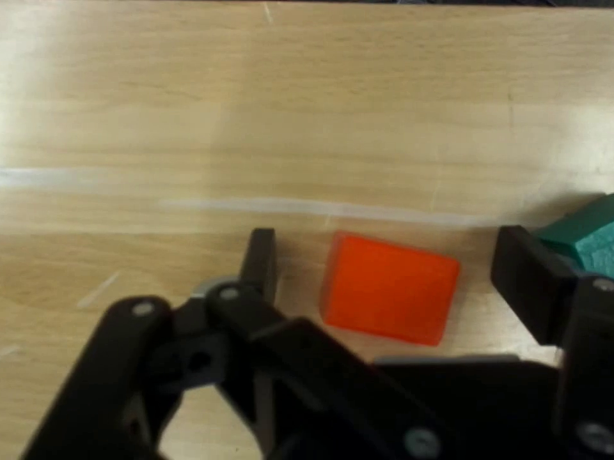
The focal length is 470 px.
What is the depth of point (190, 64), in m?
0.162
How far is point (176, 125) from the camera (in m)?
0.163
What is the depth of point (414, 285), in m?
0.152
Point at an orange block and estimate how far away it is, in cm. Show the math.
Pixel: (387, 289)
Edge pixels: (377, 334), (398, 246)
Span in pixels = √((398 − 377)² + (334 − 246)²) = 90 px
True span ≈ 2.9 cm
Distance = focal length × true span ÷ span in pixels = 470 × 2.9 ÷ 90 = 15.1 cm
